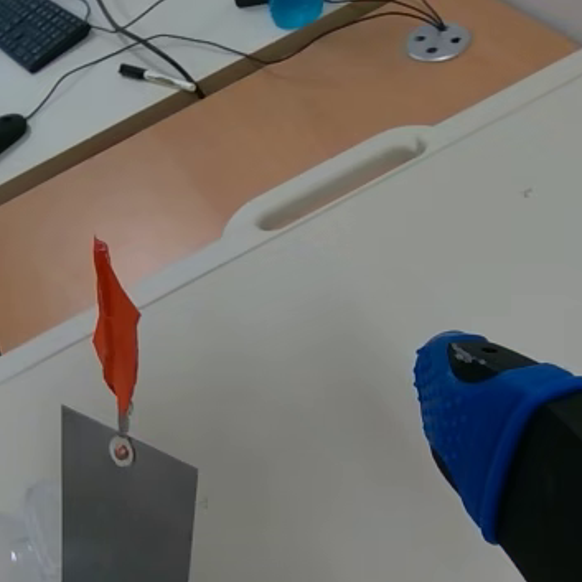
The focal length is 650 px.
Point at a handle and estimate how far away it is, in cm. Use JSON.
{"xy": [330, 182], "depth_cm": 37.3}
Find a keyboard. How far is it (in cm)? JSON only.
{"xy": [7, 12], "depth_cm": 103.2}
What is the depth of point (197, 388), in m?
0.30
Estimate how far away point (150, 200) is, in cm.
72.6
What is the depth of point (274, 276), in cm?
33.0
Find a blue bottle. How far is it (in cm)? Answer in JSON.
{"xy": [297, 4], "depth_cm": 81.6}
